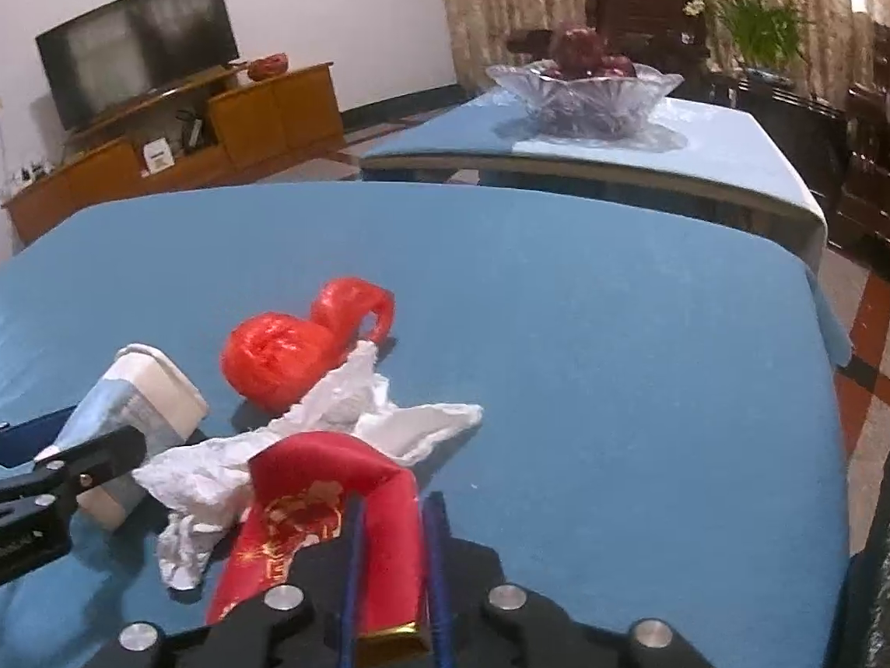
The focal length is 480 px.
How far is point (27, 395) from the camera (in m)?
0.31
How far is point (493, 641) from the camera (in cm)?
6.8
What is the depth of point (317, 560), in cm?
9.1
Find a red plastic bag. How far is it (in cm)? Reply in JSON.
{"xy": [274, 356], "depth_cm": 21.7}
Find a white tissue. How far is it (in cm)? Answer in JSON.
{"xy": [200, 483], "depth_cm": 17.1}
